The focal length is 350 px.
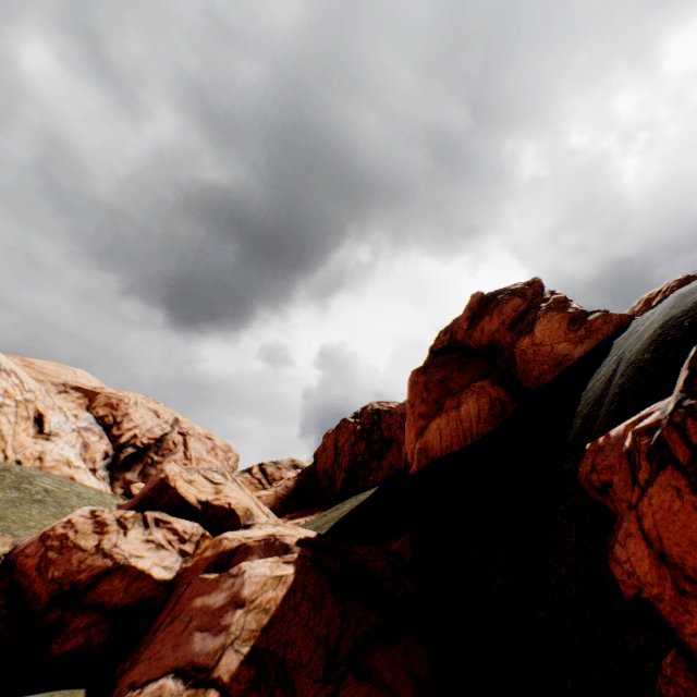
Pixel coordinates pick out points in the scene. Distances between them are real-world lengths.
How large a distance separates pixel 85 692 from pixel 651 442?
1447cm

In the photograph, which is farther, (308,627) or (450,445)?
(450,445)

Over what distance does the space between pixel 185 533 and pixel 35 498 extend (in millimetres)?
20180

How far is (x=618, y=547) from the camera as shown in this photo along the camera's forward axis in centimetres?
512

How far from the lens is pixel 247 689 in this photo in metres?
6.97

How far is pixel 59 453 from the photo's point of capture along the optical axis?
41.0m

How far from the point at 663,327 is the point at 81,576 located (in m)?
17.7

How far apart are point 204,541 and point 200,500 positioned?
10.1ft

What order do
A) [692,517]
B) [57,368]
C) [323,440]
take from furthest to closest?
[57,368] → [323,440] → [692,517]

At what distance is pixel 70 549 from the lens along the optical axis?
12211 mm

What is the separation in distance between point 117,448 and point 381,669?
55154mm

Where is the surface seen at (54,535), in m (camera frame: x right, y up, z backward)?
(-10.57, -6.73, -12.55)

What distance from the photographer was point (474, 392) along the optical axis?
17.4 metres

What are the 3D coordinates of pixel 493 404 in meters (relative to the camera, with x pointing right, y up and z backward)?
(6.98, -2.69, -16.73)

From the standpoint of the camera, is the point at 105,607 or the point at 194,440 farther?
the point at 194,440

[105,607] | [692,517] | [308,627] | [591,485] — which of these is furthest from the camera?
[105,607]

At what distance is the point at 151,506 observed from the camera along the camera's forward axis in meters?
15.6

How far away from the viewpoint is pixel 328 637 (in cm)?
809

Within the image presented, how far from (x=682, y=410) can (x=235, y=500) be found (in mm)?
18311

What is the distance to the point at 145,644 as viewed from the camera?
10.1 metres

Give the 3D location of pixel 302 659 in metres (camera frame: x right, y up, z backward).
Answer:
(-1.01, -6.76, -7.58)

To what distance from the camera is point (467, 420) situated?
17.2m
